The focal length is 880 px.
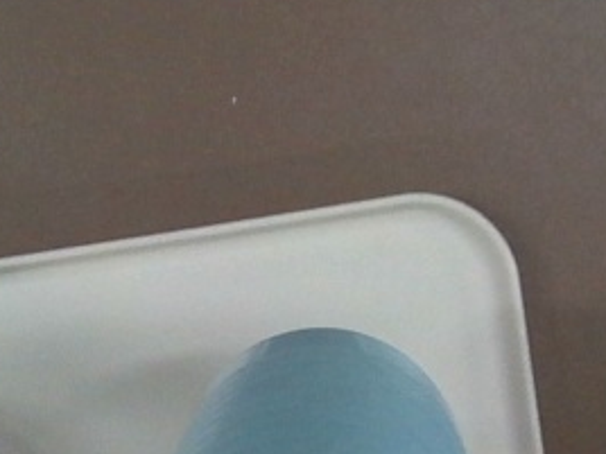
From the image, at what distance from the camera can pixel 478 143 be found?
0.299 metres

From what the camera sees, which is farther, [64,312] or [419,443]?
[64,312]

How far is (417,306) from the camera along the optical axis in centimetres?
30.1

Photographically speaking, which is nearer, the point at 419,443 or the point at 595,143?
the point at 419,443

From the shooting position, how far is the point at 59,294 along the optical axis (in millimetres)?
309

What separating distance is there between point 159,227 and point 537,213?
0.428 feet

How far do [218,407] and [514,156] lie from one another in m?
0.160

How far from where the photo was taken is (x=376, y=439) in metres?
0.150

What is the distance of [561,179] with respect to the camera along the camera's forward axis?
29.8 cm

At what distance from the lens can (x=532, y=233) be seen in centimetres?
30.0

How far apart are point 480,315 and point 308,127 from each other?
3.45 inches

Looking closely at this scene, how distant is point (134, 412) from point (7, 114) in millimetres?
111

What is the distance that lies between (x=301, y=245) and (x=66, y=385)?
9.6 cm

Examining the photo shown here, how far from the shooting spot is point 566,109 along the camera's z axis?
0.297 metres

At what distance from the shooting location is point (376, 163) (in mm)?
302

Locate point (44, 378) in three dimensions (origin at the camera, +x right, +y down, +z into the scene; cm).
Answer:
(-9.0, 5.3, 31.1)

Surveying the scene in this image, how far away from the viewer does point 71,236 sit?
0.309m

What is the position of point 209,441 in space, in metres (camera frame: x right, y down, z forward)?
(-0.017, 0.039, 0.160)

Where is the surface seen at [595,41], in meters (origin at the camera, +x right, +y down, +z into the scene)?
(0.100, -0.063, 0.295)

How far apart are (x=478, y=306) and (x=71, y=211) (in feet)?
0.472
